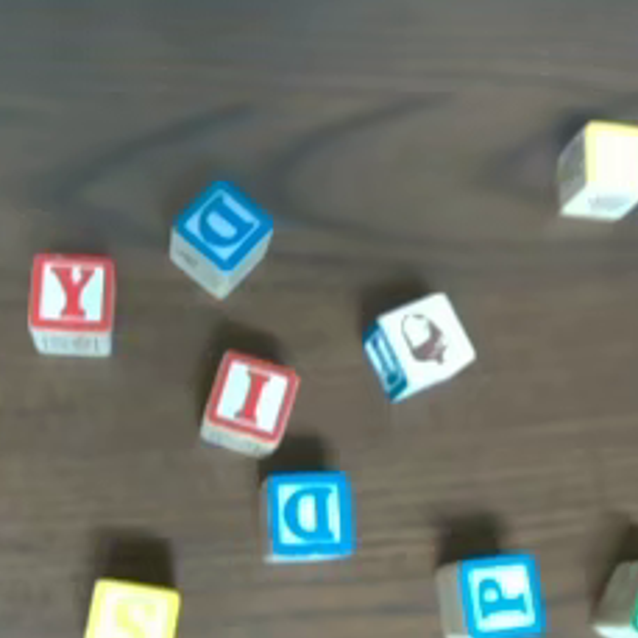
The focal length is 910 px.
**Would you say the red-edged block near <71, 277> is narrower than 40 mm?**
Yes

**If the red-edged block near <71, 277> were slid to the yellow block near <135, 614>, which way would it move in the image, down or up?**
Down

